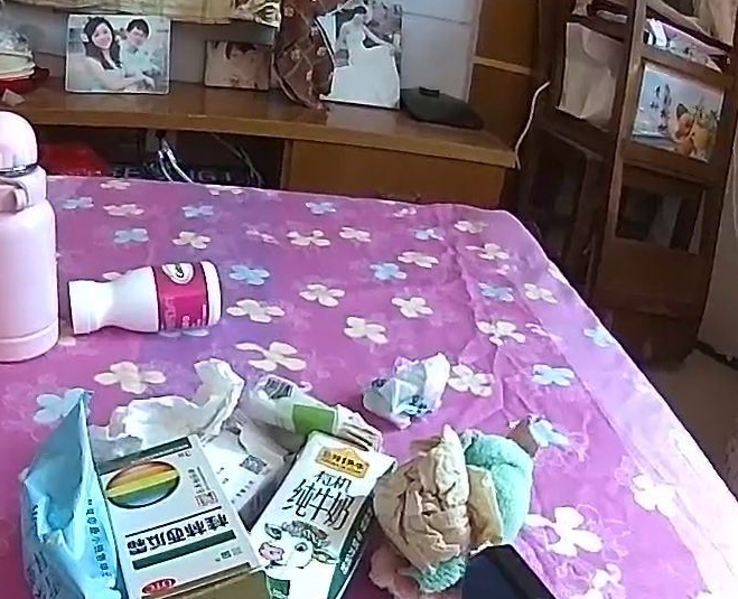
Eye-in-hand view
Depth to the spot at (592, 9), please.

149.4 cm

Checking: how far is the spot at (185, 286) from my camera right now?

47.7 cm

At what distance from the camera does the spot at (436, 447) appear?

30.1 cm

Looking at this photo, what's the depth of the spot at (458, 508)?

29.3 cm

From where this photo was taken, how far away is the spot at (629, 202)?

165.1 cm

The spot at (367, 525) — depth?

31.1 cm

Give me the depth of the spot at (132, 305).

46.7 cm

